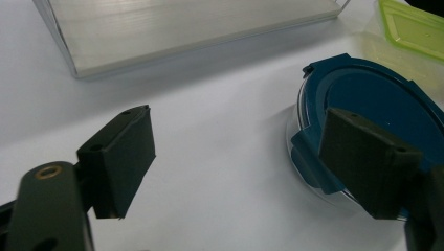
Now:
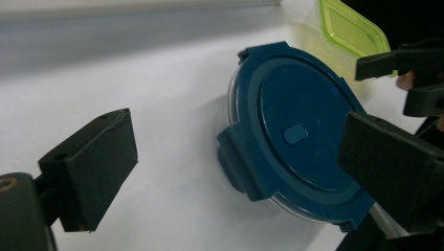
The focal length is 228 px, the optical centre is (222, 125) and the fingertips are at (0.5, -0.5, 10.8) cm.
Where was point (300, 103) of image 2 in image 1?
[366, 107]
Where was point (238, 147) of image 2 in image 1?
[311, 147]
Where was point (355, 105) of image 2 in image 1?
[430, 106]
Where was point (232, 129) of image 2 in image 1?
[305, 131]
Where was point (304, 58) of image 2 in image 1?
[367, 66]
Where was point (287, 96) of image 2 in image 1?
[353, 102]
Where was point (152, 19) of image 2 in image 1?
[224, 48]
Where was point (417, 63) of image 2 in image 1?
out of view
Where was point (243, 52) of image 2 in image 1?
[307, 67]
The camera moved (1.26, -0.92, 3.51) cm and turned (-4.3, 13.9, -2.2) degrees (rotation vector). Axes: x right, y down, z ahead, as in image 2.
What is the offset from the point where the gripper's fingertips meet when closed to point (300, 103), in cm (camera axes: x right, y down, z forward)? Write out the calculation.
Same point in image 1: (366, 107)
Lens distortion: small
Without the rotation = (366, 107) rotated by (4.3, -13.9, 2.2) degrees = (299, 97)
Shift in y = 97 - 103 = -6 px, too small to triangulate
Estimated depth: about 17.8 cm
Right of the camera = (x - centre x) * depth / focal length = (300 - 222) * 17.8 / 228 = 6.1 cm
Down from the camera = (y - centre y) * depth / focal length = (103 - 125) * 17.8 / 228 = -1.7 cm
Offset = (right, down, depth) - fingertips = (6.1, -1.7, 17.8) - (0.5, -0.5, 10.8) = (5.6, -1.2, 7.0) cm
Is that point where the fingertips would close? no
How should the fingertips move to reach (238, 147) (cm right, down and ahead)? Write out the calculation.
Same point in image 1: (311, 147)
Lens distortion: small
Without the rotation = (311, 147) rotated by (4.3, -13.9, 2.2) degrees = (251, 131)
Shift in y = 131 - 147 = -16 px
Pixels from centre = 131 - 125 = 6 px
Depth = (focal length * move down - pixels from centre * move ahead) / shift = (228 * (-0.92) - 6 * 3.51) / (-16) = (-209.76 - 21.06) / (-16) = -230.82 / (-16) = 14.4 cm
Right of the camera = (x - centre x) * depth / focal length = (238 - 222) * 14.4 / 228 = 1.0 cm
Down from the camera = (y - centre y) * depth / focal length = (147 - 125) * 14.4 / 228 = 1.4 cm
Offset = (right, down, depth) - fingertips = (1.0, 1.4, 14.4) - (0.5, -0.5, 10.8) = (0.5, 1.9, 3.6) cm
Is that point where the fingertips would close? no
